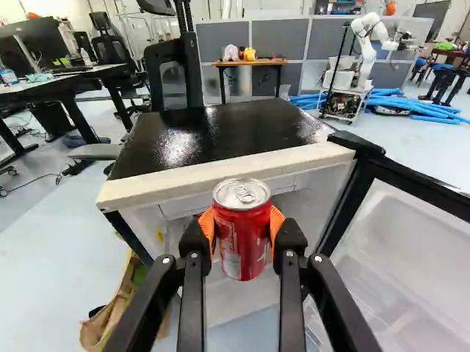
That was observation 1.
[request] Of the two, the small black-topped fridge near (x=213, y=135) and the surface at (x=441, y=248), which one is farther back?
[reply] the small black-topped fridge near (x=213, y=135)
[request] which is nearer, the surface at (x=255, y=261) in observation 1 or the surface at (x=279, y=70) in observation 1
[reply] the surface at (x=255, y=261) in observation 1
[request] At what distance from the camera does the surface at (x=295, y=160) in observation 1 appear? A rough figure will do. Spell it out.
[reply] thirty centimetres
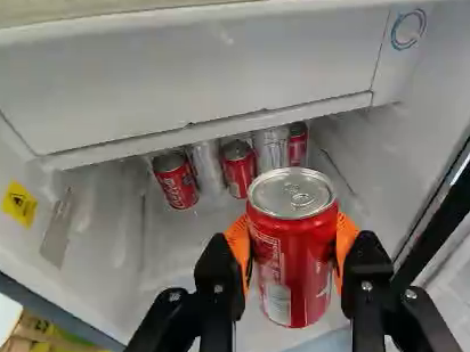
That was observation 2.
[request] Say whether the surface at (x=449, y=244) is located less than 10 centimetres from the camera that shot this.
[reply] no
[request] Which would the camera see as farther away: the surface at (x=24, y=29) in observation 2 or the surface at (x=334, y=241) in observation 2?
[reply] the surface at (x=334, y=241) in observation 2
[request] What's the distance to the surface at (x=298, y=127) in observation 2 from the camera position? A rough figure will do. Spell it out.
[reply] forty-eight centimetres
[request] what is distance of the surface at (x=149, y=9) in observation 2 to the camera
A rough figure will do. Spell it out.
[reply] fourteen centimetres
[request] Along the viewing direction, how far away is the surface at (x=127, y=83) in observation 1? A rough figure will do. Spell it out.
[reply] two hundred thirty-eight centimetres
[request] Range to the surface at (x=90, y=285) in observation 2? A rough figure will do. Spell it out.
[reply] thirty-one centimetres
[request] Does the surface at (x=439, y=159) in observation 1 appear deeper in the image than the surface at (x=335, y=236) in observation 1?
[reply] yes
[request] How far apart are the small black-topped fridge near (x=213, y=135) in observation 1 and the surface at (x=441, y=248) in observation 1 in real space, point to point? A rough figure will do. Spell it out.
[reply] forty-four centimetres
